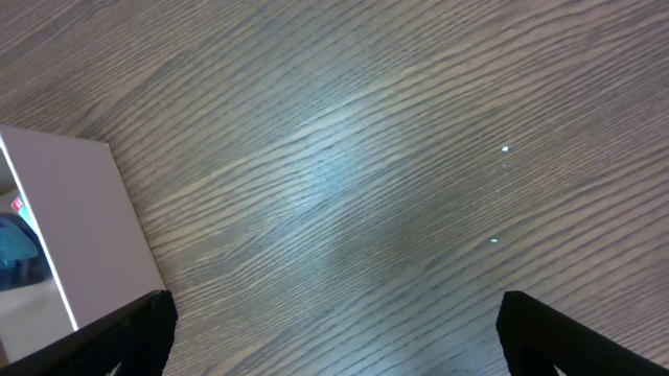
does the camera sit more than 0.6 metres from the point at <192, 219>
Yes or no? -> No.
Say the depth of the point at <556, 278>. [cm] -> 29.5
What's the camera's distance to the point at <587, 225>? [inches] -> 11.5
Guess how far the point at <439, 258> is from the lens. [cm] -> 30.4
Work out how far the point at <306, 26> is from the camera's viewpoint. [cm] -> 31.8
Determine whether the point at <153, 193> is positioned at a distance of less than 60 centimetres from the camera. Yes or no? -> Yes.
